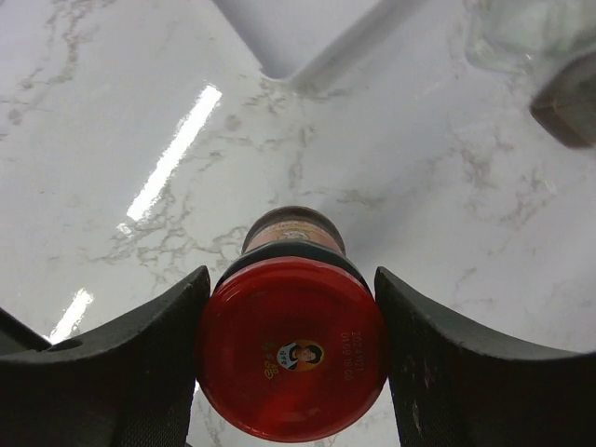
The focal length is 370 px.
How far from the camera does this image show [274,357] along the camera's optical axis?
116 mm

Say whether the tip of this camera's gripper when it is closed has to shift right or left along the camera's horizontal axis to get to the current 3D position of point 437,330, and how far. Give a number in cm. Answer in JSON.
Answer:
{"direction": "right", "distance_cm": 3.4}

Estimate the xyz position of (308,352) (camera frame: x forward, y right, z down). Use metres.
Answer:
(0.116, 0.004, 0.041)

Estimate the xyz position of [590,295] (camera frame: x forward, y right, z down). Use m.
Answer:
(0.302, 0.247, 0.060)

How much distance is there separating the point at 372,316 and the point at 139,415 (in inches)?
2.78

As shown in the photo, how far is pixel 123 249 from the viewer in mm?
329

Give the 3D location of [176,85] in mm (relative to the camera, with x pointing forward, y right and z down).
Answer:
(298, -99, -114)

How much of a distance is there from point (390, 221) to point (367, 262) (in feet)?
0.132

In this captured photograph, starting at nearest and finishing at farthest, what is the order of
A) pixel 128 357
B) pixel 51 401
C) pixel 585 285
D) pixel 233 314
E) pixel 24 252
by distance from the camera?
pixel 51 401
pixel 128 357
pixel 233 314
pixel 585 285
pixel 24 252

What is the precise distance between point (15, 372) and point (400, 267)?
11.58 inches

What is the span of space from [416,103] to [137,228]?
0.259m

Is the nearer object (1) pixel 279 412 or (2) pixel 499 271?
(1) pixel 279 412

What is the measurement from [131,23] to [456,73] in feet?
0.858

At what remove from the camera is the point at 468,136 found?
0.287m

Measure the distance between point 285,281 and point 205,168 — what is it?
0.219 metres

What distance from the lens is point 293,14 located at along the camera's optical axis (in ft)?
0.912

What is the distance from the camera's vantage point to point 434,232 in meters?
0.303

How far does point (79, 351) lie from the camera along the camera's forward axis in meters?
0.068

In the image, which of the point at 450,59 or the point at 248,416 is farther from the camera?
the point at 450,59

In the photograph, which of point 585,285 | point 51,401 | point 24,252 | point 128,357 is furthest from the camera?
point 24,252

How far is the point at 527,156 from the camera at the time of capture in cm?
28.6

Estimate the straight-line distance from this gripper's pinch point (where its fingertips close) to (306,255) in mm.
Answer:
23

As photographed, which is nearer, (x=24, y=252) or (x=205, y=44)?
(x=205, y=44)

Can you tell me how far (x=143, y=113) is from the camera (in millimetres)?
304

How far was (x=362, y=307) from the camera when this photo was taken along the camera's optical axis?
0.377 ft

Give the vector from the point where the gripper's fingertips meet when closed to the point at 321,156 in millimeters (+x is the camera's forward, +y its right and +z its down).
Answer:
(150, 23, -76)

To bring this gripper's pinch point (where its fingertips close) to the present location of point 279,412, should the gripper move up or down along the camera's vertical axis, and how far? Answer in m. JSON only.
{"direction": "down", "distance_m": 0.041}
